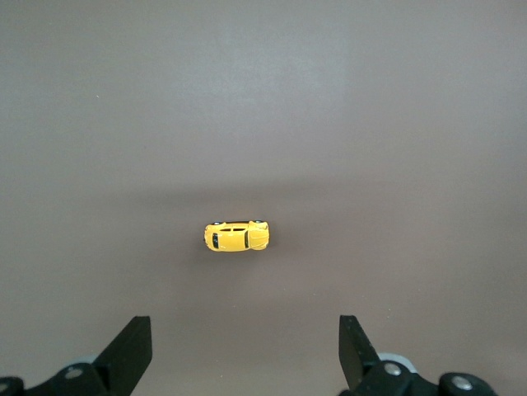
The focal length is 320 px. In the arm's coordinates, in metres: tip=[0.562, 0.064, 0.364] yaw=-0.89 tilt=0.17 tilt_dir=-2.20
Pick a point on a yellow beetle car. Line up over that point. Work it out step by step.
Yellow beetle car: pixel (224, 235)
Going straight down, the gripper lands at: (248, 182)
Gap right in the picture ≈ -0.041 m
Gap up in the picture ≈ -0.076 m
Picture right, in the arm's axes = (cos(yaw), sin(yaw)) = (cos(-0.89), sin(-0.89)) = (0.629, -0.777)
Picture up, in the arm's axes = (-sin(yaw), cos(yaw)) = (0.777, 0.629)
Move = gap right × picture right + gap up × picture up = -0.041 × (0.629, -0.777) + (-0.076) × (0.777, 0.629) = (-0.085, -0.016) m
New position = tip + move = (0.562, 0.064) + (-0.085, -0.016) = (0.477, 0.048) m
Distance to move = √((-0.085)² + (-0.016)²) = 0.086 m
Lined up before the move (within 0.02 m)? 0.086 ≥ 0.02, so no
